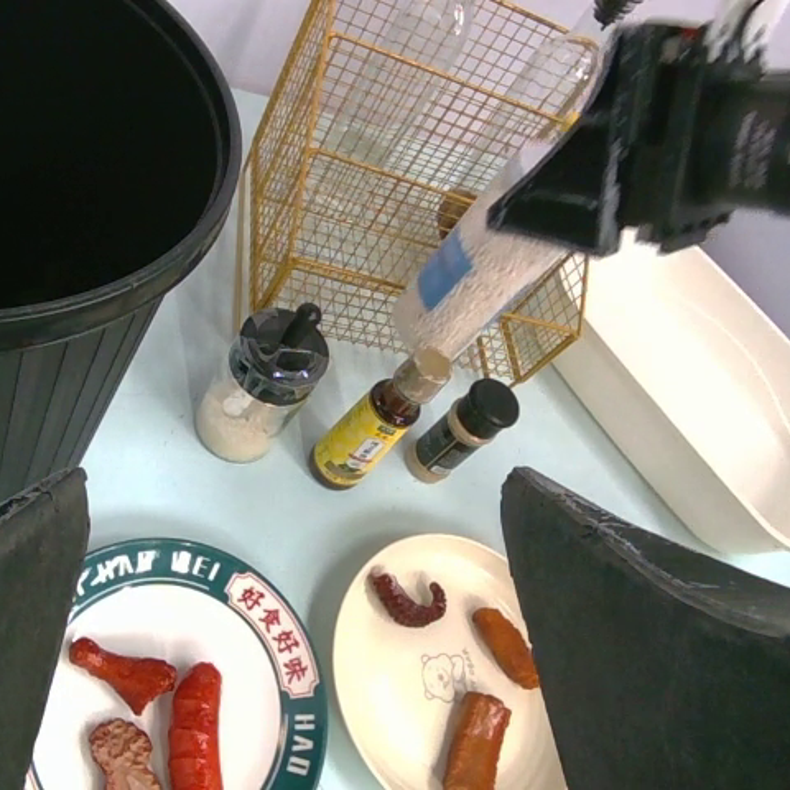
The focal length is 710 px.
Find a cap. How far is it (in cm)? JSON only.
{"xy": [487, 410], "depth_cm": 51.0}
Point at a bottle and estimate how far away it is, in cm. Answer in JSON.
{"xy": [376, 420], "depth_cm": 47.2}
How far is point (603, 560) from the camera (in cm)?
9.9
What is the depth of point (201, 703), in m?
0.40
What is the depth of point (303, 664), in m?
0.45
